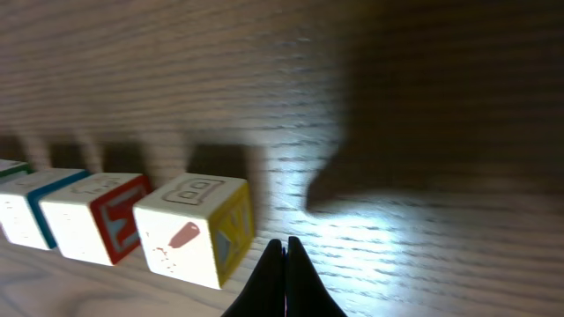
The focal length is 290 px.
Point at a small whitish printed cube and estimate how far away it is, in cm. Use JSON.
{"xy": [192, 216], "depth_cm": 9.0}
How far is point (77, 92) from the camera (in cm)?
12.8
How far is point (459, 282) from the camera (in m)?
0.096
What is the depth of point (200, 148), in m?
0.115
